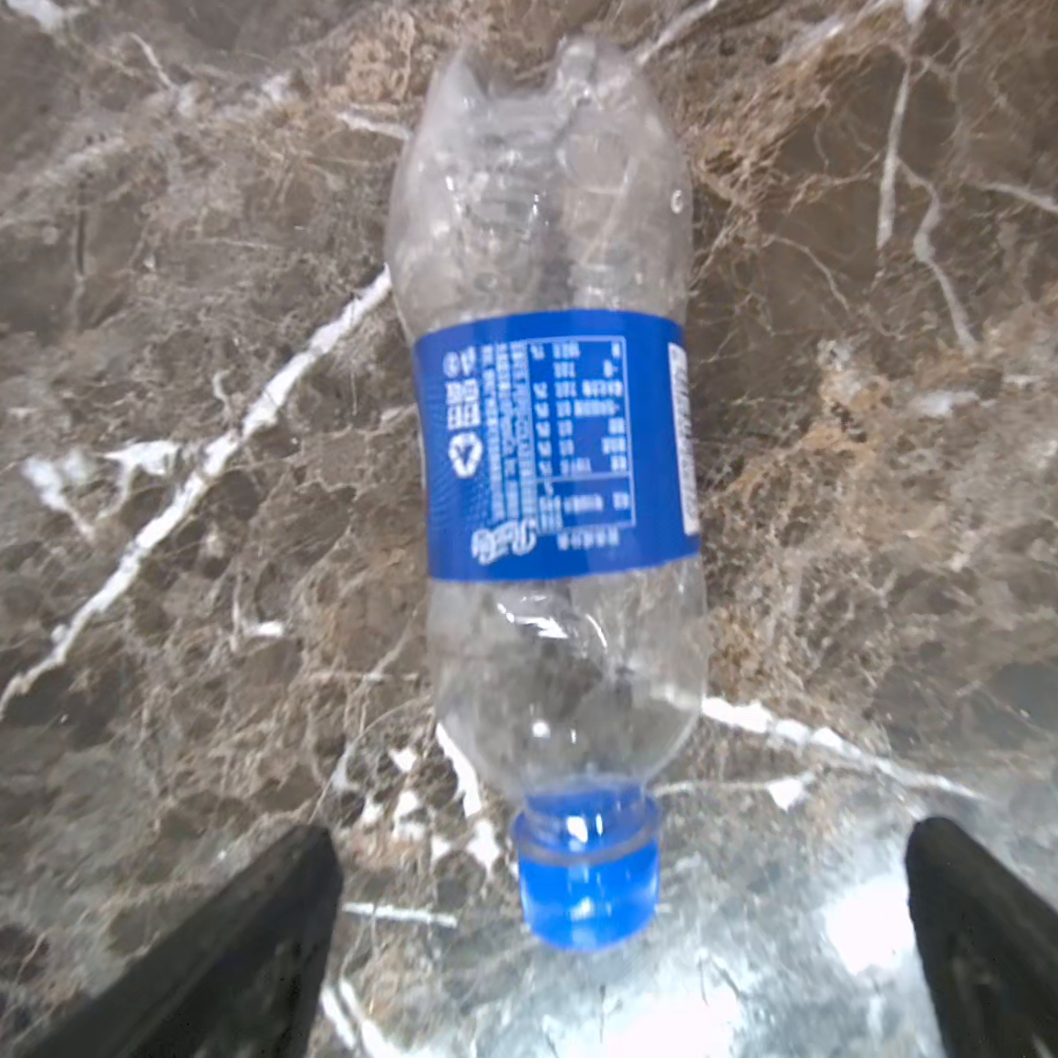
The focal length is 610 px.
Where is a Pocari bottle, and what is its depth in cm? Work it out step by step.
Location: (541, 189)
Edge pixels: (533, 90), (566, 947)
Apparent size = √((566 - 533)² + (947 - 90)²) = 858 px
True size ≈ 15.7 cm
Depth = focal length × true size / apparent size = 610 × 15.7 / 858 = 11.2 cm
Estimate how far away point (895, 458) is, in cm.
15.6
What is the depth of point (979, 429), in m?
0.156
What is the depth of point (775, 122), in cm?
16.0
